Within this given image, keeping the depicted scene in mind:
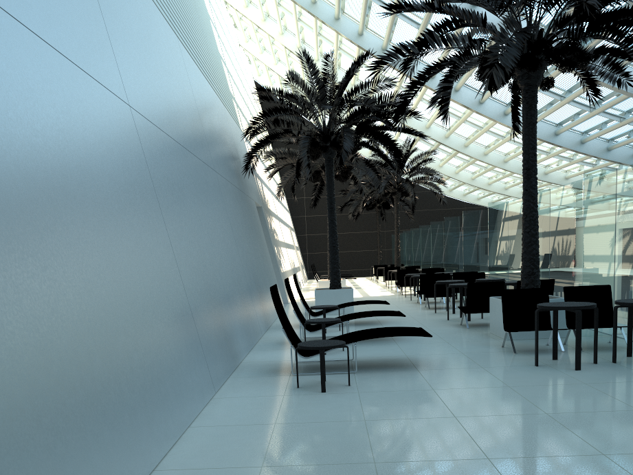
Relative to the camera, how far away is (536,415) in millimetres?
5207

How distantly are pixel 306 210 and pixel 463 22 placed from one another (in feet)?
98.6

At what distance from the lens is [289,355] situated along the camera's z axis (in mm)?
9203

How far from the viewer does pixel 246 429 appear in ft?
16.9

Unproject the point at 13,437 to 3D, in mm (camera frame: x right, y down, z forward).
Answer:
(-1420, 925, 2672)

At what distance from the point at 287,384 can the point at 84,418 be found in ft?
12.5

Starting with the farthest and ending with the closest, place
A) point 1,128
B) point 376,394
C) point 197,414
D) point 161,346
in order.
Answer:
point 376,394, point 197,414, point 161,346, point 1,128

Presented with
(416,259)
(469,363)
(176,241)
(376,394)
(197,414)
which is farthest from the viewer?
(416,259)

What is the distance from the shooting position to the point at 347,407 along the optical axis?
5765 millimetres

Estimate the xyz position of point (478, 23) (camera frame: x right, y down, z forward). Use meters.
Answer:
(2.57, -3.34, 10.27)

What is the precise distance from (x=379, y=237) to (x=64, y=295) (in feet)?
112

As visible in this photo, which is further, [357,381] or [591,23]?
[591,23]

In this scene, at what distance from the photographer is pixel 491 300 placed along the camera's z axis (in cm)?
1064

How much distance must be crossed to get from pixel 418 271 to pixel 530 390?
18230 millimetres

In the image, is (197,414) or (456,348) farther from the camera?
(456,348)

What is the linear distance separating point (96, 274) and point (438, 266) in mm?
20617

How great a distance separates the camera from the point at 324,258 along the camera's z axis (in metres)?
40.7

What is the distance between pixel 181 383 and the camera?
5.49 metres

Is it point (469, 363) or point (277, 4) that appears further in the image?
point (277, 4)

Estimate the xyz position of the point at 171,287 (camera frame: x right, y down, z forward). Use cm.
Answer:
(-150, 52, 619)

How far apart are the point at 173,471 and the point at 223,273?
5.36m

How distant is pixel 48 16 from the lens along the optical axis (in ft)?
16.7

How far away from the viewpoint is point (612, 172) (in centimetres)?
977
